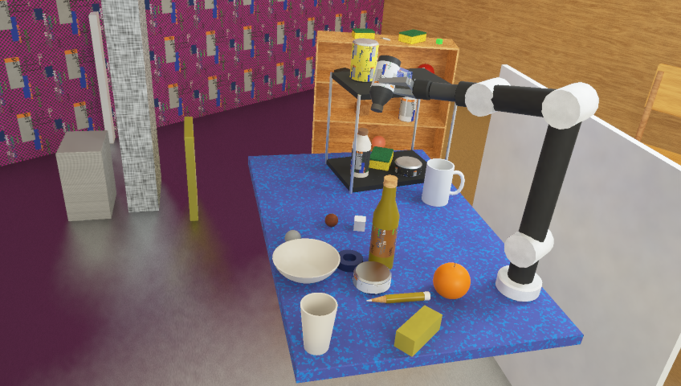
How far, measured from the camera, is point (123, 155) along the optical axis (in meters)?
2.607

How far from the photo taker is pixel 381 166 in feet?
5.739

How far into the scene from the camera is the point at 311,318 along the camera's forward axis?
3.313 feet

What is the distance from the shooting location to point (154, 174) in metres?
2.689

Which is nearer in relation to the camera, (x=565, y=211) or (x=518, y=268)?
(x=518, y=268)

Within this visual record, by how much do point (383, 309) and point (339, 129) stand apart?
1.649m

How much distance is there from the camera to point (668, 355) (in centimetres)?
126.5

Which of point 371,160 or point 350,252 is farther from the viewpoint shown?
point 371,160

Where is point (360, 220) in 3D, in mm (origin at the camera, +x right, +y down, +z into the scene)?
(53, 72, 1452)

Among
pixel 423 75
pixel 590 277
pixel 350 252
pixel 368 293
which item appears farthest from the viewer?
pixel 423 75

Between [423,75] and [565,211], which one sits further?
[423,75]

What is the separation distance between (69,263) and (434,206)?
5.352 ft

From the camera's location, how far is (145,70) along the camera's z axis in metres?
2.488

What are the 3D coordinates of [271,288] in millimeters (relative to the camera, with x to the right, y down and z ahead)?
(-287, 393, 2314)

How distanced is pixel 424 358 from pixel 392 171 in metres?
0.769

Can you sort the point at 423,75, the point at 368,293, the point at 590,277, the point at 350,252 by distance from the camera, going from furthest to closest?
the point at 423,75
the point at 590,277
the point at 350,252
the point at 368,293

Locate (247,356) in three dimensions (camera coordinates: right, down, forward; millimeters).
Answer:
(-327, 576, 1972)

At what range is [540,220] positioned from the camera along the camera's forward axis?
1.167 meters

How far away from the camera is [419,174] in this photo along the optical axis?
174.4 cm

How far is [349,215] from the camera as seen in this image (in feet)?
5.020

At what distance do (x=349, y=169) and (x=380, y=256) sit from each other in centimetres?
50.9

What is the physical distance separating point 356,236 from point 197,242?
1.335 metres

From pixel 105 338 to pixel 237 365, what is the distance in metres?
0.493
